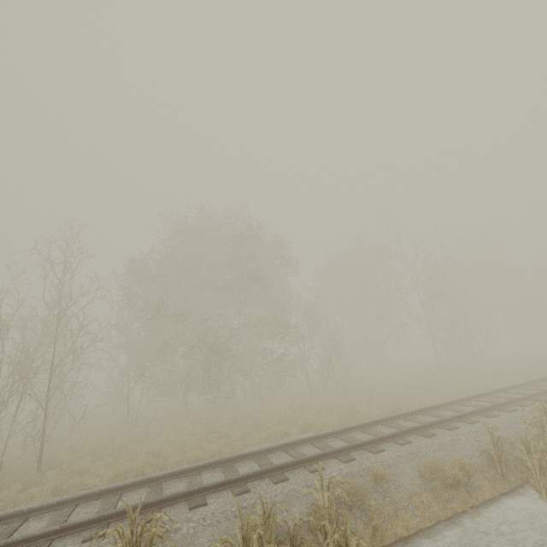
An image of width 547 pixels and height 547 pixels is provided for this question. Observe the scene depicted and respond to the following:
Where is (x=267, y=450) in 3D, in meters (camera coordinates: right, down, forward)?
(-0.18, 5.60, 8.63)

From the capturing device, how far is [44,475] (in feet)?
34.3

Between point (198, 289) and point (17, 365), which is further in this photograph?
point (198, 289)

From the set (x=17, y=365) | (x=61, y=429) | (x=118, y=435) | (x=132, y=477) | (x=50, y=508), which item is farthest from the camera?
(x=61, y=429)

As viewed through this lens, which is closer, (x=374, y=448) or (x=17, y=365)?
(x=374, y=448)

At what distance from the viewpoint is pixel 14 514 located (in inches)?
254

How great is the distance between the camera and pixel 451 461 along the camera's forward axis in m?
6.75

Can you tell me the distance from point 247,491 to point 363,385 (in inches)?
705

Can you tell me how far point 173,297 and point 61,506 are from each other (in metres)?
16.2

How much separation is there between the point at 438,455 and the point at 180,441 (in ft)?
33.9

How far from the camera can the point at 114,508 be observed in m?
6.37

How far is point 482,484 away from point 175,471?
308 inches

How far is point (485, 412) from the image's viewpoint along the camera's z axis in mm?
9867

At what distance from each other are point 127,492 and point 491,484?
359 inches

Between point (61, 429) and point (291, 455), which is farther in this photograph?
point (61, 429)

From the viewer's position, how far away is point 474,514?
19.2 ft

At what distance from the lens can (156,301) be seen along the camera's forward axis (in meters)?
20.5

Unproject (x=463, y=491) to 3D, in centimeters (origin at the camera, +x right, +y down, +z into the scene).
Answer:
(436, 499, 627)

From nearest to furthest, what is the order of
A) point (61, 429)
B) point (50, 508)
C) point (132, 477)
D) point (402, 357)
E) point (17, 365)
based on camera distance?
point (50, 508)
point (132, 477)
point (17, 365)
point (61, 429)
point (402, 357)

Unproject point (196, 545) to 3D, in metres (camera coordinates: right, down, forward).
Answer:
(-1.43, 5.02, 5.04)
